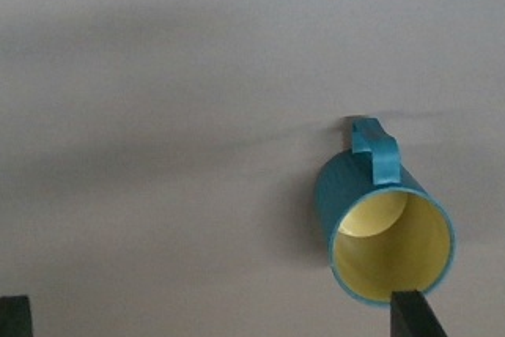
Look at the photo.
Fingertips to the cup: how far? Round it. 34 cm
